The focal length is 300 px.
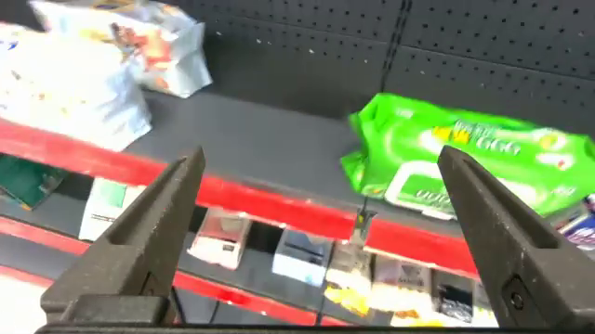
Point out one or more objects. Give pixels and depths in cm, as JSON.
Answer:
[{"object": "crinkly green wipes pack", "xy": [511, 160], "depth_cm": 24.9}]

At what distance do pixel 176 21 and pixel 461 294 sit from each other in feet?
2.165

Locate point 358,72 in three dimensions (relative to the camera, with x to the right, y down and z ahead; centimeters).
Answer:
(10.3, -15.5, 49.9)

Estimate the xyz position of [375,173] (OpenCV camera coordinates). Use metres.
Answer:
(0.075, 0.006, 0.288)

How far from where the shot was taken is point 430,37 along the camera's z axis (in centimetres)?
45.4

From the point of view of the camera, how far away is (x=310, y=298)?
655 millimetres

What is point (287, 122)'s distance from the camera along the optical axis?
0.413 metres

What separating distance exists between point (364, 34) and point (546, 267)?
18.63 inches

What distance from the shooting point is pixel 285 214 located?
341 millimetres

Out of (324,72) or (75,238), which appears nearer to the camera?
(324,72)

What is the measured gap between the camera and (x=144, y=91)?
43.8 centimetres

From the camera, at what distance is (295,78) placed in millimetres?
474

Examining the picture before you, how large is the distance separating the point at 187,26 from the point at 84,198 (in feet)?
2.122

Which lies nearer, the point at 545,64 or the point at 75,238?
the point at 545,64

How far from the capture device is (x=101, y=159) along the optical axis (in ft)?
1.267

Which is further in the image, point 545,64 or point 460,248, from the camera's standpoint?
point 545,64

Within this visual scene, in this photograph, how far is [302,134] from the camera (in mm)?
399

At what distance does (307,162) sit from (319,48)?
0.805ft
